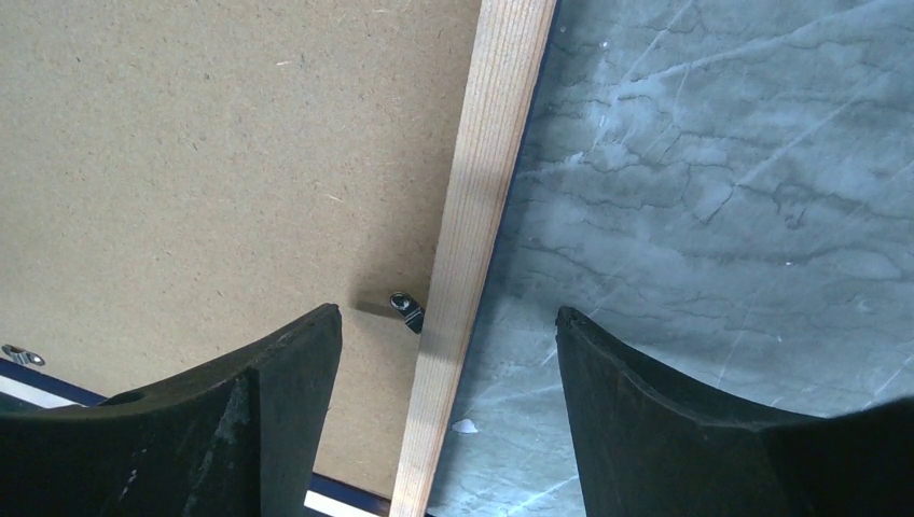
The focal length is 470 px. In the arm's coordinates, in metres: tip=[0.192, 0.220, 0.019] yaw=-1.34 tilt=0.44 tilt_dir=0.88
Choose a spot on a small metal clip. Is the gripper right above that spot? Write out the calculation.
Small metal clip: pixel (404, 302)
Going straight down, the gripper lands at: (447, 315)
Offset right in the picture ≈ -0.017 m
Offset up in the picture ≈ -0.002 m
Picture right, in the arm's axes = (cos(yaw), sin(yaw)) = (cos(-1.34), sin(-1.34)) = (0.229, -0.973)
Picture up, in the arm's axes = (-sin(yaw), cos(yaw)) = (0.973, 0.229)
Move = offset right × picture right + offset up × picture up = -0.017 × (0.229, -0.973) + (-0.002) × (0.973, 0.229) = (-0.006, 0.016) m
Target = tip + move = (0.192, 0.220) + (-0.006, 0.016) = (0.186, 0.236) m
Distance to move = √((-0.006)² + 0.016²) = 0.017 m
Lined up (within 0.02 m)? 0.017 < 0.02, so yes
